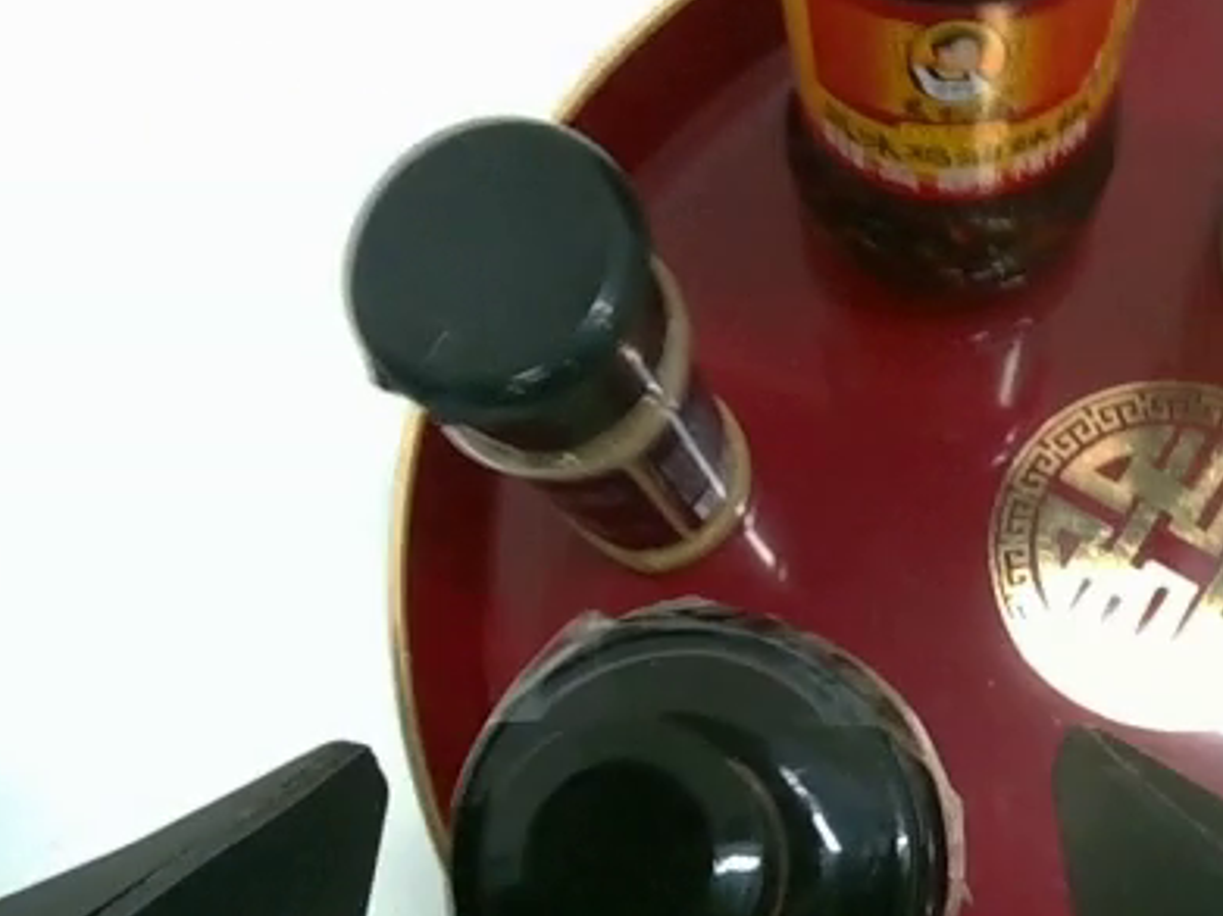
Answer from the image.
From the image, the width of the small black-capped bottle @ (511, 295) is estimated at 3.8 cm.
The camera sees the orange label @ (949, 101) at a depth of 18.7 cm.
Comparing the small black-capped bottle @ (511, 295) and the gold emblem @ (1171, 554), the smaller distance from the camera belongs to the small black-capped bottle.
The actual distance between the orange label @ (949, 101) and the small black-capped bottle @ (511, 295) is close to 7.9 cm.
